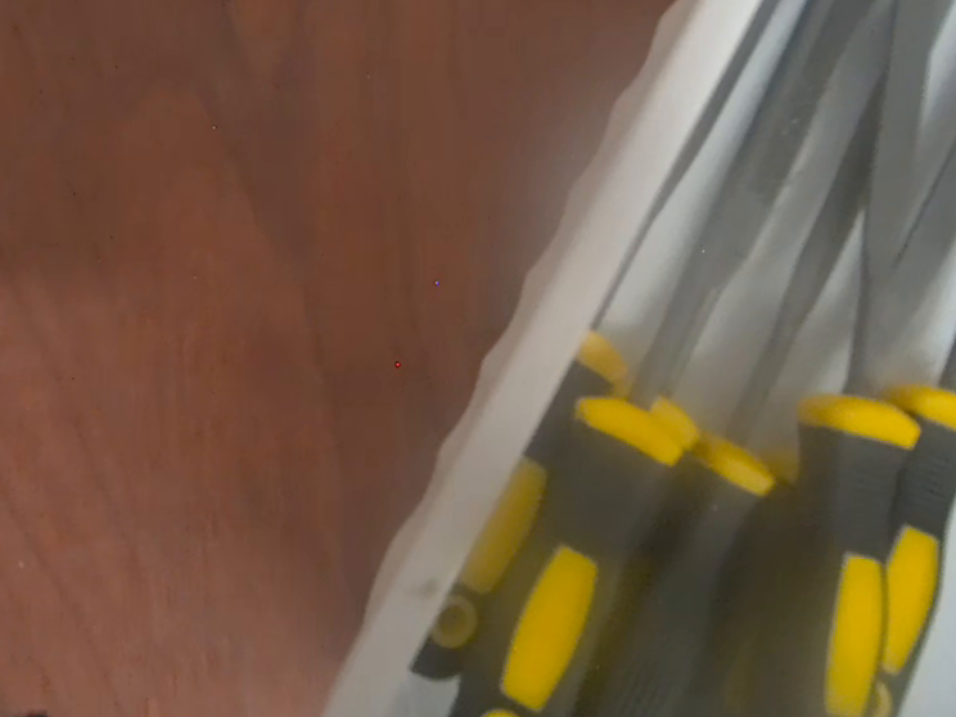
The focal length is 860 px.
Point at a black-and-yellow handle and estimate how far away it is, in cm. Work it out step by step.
Position in the image: (527, 658)
Opposite edges: (502, 579), (604, 623)
Size in the image = √((604 − 502)² + (623 − 579)²) = 111 px
Actual size ≈ 1.8 cm
Depth = focal length × actual size / size in the image = 860 × 1.8 / 111 = 13.9 cm
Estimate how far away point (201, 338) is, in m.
0.163
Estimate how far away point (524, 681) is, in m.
0.139
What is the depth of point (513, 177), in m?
0.163
